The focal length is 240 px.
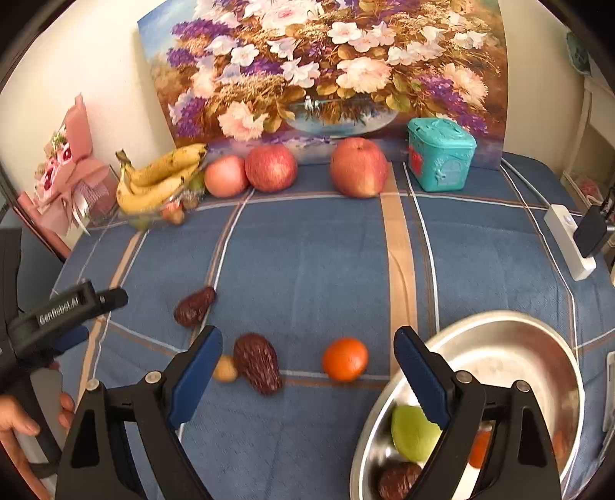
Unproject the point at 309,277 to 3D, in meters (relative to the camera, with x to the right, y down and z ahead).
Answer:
(0.003, 0.014, 0.236)

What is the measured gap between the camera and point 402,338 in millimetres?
100

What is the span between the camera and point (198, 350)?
8.4 centimetres

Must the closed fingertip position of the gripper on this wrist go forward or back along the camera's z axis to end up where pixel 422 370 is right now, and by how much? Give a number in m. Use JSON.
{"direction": "back", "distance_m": 0.052}

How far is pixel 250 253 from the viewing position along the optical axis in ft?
0.89

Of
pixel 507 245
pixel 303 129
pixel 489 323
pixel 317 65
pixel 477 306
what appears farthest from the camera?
pixel 303 129

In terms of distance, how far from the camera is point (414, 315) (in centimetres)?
19.2

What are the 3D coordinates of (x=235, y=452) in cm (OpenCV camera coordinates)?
(-6.3, 16.6, 15.2)

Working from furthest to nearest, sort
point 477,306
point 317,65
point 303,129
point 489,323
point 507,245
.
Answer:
1. point 303,129
2. point 317,65
3. point 507,245
4. point 477,306
5. point 489,323

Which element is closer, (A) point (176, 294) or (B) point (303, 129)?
(A) point (176, 294)

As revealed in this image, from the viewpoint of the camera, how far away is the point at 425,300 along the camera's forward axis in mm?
195

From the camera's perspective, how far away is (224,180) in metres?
0.32

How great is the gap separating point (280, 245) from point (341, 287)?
88 millimetres

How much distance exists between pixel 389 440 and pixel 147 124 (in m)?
0.67

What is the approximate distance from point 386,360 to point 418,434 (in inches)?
2.84

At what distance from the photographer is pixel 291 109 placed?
0.976ft

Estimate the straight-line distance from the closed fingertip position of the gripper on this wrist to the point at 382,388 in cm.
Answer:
9.6

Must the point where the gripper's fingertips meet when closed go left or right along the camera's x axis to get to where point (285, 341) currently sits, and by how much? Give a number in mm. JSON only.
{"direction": "left", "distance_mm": 21}

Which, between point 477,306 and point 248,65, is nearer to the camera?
point 477,306

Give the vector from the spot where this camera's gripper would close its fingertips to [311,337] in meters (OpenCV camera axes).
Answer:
(0.003, 0.029, 0.074)

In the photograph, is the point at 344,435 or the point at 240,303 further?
the point at 240,303

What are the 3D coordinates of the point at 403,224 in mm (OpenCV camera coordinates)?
(109, -45, 248)

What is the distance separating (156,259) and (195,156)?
16.6cm

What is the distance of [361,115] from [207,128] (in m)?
0.25

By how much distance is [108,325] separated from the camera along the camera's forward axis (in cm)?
25.7

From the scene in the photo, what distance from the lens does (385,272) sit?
0.720ft

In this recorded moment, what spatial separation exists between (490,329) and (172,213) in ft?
1.42
